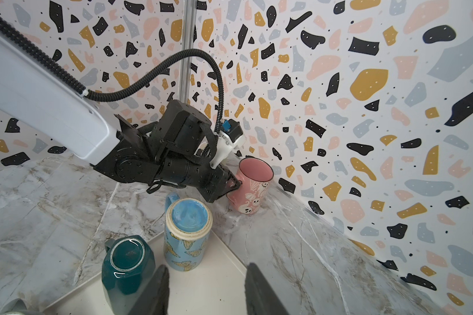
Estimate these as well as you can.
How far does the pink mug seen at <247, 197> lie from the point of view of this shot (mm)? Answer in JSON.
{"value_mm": 476}
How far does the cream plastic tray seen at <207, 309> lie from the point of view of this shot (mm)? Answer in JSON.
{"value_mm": 342}
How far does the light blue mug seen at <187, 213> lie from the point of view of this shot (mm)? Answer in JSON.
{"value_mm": 351}
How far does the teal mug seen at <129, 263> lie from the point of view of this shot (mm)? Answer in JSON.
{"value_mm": 271}
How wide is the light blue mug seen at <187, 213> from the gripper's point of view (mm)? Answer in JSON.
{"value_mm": 75}
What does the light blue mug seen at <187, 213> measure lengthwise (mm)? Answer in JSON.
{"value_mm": 133}
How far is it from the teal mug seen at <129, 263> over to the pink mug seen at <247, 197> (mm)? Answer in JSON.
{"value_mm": 295}
